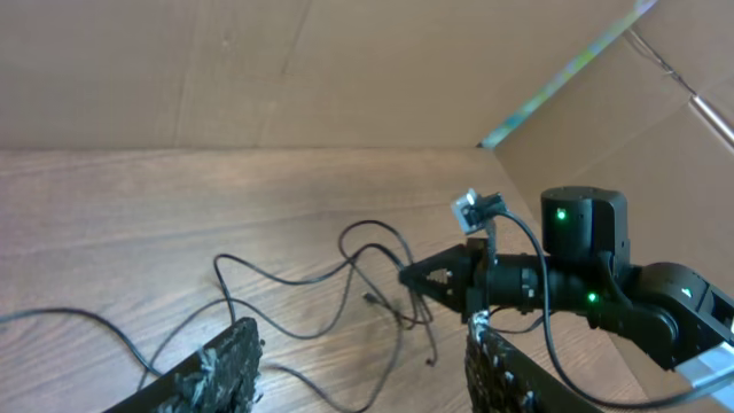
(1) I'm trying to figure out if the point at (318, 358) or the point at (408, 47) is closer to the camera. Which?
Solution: the point at (318, 358)
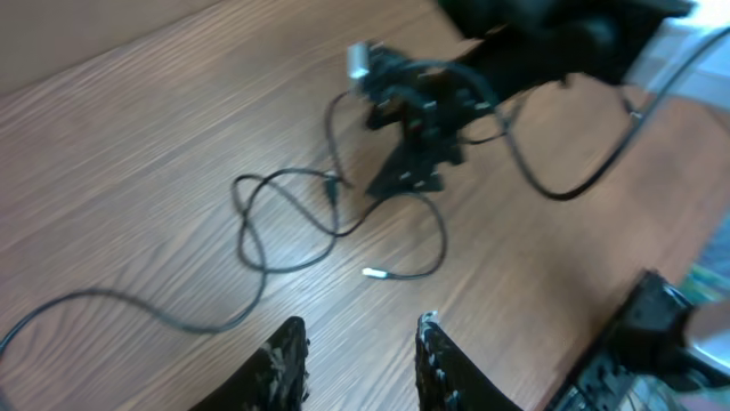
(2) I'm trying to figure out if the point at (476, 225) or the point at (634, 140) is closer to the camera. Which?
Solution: the point at (476, 225)
